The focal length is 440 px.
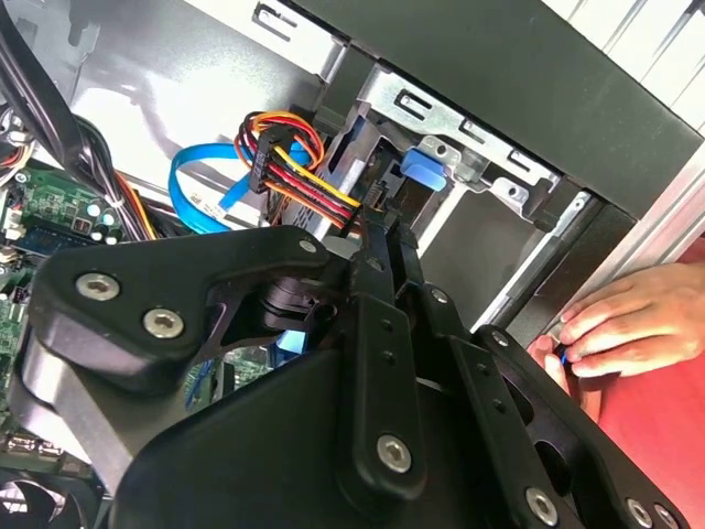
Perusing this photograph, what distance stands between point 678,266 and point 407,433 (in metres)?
0.48

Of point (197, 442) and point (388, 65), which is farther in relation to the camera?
point (388, 65)

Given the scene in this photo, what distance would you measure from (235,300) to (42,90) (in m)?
0.12

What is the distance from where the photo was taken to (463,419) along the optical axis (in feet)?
0.28

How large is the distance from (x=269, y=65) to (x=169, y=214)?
4.47 inches

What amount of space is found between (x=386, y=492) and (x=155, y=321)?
0.04 metres

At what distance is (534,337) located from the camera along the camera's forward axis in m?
0.19

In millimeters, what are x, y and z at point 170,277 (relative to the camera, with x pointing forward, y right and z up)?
(83, -34, -3)

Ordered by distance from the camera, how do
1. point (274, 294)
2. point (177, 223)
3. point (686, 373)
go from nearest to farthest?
point (274, 294) < point (177, 223) < point (686, 373)

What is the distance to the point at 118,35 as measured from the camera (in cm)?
25.4

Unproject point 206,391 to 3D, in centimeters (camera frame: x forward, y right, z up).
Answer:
(34.1, -11.3, -10.2)

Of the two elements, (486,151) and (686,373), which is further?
(686,373)

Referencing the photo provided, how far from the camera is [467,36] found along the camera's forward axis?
4.91 inches

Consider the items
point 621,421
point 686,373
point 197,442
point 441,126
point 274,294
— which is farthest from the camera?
point 621,421

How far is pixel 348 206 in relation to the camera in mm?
162

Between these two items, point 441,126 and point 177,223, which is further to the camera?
point 177,223

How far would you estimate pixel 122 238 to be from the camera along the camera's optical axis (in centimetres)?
29.6

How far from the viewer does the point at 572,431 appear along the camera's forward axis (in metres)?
0.10

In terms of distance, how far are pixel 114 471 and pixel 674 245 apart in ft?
1.65

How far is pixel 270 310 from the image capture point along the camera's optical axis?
0.378ft

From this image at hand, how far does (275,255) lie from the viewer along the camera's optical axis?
0.348ft

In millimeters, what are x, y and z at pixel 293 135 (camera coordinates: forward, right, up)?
(163, -21, 47)
